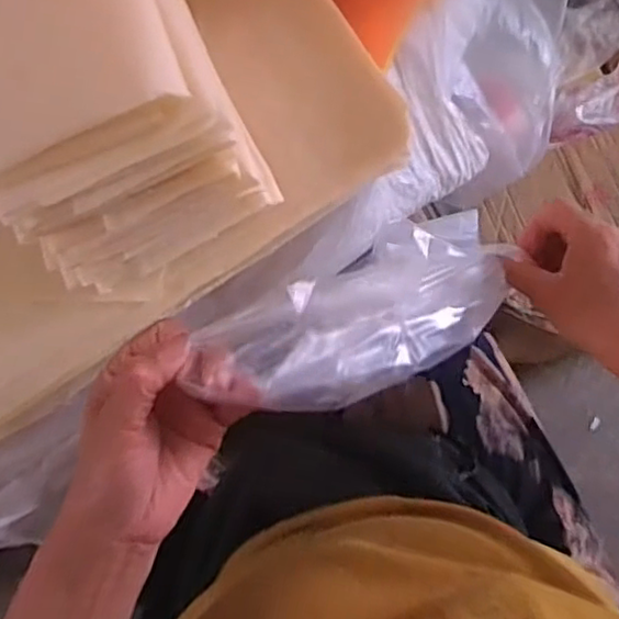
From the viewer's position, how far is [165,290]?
0.431 metres

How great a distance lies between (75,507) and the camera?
0.380 m

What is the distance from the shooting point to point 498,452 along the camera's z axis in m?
0.565

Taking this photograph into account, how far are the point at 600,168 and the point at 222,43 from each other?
67.2 cm

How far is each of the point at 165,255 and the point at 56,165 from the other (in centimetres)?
11.0

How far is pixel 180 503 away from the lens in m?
0.399

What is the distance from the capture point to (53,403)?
1.415 ft

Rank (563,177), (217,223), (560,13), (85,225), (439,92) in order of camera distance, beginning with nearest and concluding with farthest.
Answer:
(85,225) → (217,223) → (439,92) → (560,13) → (563,177)

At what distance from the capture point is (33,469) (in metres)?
0.516

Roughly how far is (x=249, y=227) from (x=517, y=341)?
22.17 inches

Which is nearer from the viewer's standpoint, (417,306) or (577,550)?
(417,306)

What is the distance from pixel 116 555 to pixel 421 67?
36.6cm

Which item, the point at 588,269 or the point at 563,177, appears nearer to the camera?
the point at 588,269

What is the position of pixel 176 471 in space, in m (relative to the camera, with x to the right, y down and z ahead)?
(-0.067, 0.080, 0.396)

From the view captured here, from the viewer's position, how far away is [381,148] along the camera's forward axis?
42.1 cm

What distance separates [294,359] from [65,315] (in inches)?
5.93

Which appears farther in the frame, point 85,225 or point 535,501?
point 535,501

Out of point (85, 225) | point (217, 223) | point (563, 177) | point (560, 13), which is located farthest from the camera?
point (563, 177)

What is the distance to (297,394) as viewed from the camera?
0.372m

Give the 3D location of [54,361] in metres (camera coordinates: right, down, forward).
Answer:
(-0.143, 0.026, 0.429)

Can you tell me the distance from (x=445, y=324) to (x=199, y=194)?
156mm

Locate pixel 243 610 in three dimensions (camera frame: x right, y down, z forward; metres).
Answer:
(-0.034, 0.160, 0.429)

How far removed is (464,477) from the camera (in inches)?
20.18
